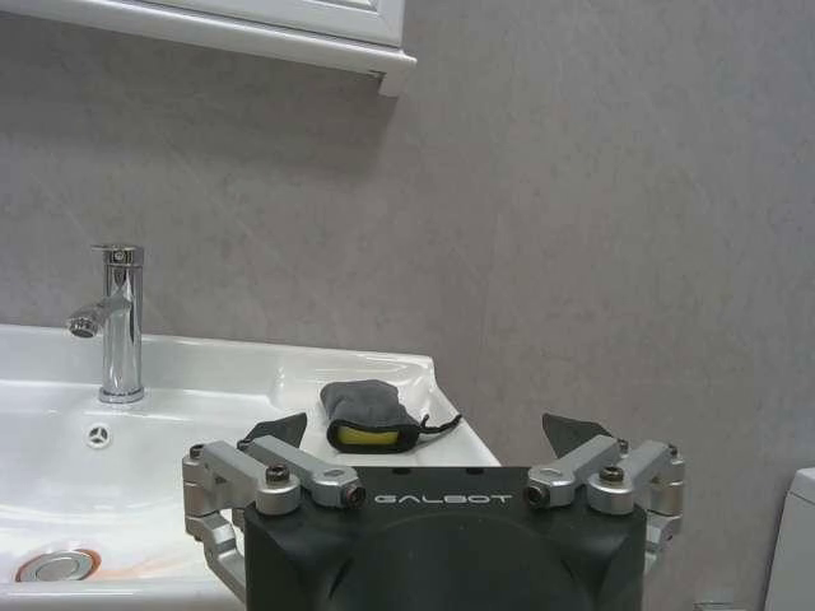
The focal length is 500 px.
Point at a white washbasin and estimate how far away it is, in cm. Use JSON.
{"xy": [78, 489], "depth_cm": 55.2}
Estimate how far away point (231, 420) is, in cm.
59.8
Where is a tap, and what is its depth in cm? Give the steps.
Position in the image: (117, 312)
Edges: (105, 245), (105, 401)
Size in pixels = 401 - 245 = 156 px
True size ≈ 19.3 cm
Depth = focal length · true size / size in pixels = 500 · 19.3 / 156 = 61.9 cm
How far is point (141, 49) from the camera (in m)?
0.639
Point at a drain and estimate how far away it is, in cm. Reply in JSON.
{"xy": [97, 439], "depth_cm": 56.3}
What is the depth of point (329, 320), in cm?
72.3
